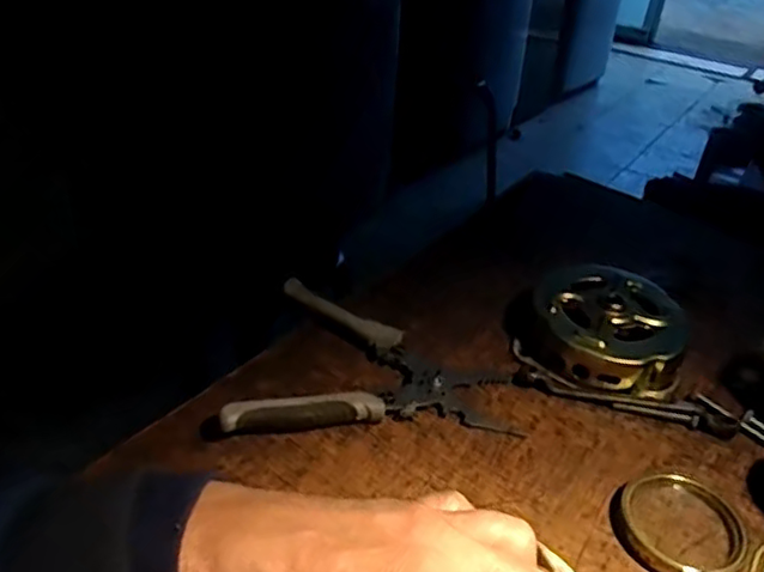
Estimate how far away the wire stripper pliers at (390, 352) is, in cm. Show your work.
Edges: (223, 431), (524, 435)
Actual size across the view ≈ 20.2 cm
Apparent size = √((524 − 223)² + (435 − 431)²) = 301 px
Focal length ≈ 700 px
Depth = focal length × actual size ÷ apparent size = 700 × 20.2 ÷ 301 = 47.0 cm
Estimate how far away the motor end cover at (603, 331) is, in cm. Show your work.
Edges: (528, 309), (685, 350)
Actual size across the view ≈ 11.6 cm
Apparent size = √((685 − 528)² + (350 − 309)²) = 162 px
Depth = focal length × actual size ÷ apparent size = 700 × 11.6 ÷ 162 = 50.1 cm
